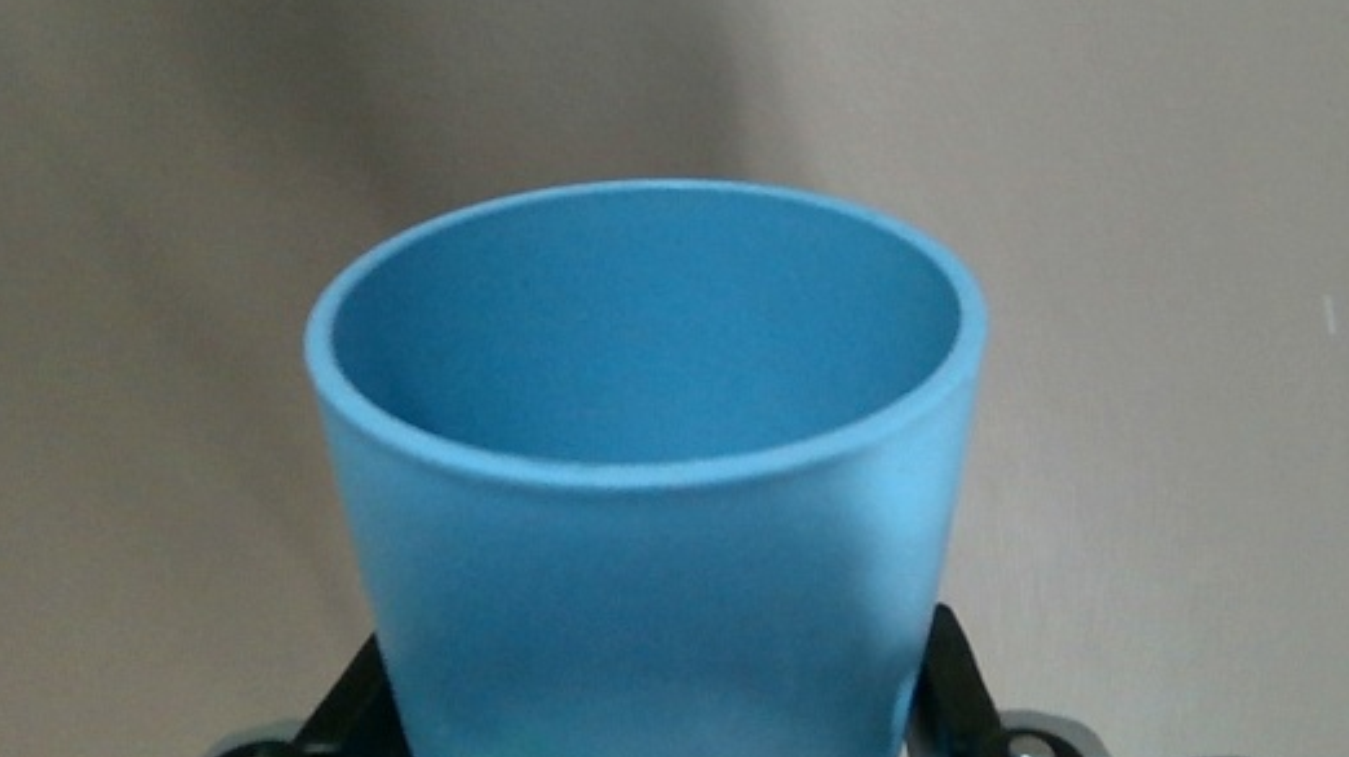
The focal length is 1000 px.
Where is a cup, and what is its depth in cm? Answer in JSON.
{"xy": [647, 419], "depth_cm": 16.7}
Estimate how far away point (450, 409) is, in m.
0.149
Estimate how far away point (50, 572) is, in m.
0.258
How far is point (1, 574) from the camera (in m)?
0.258
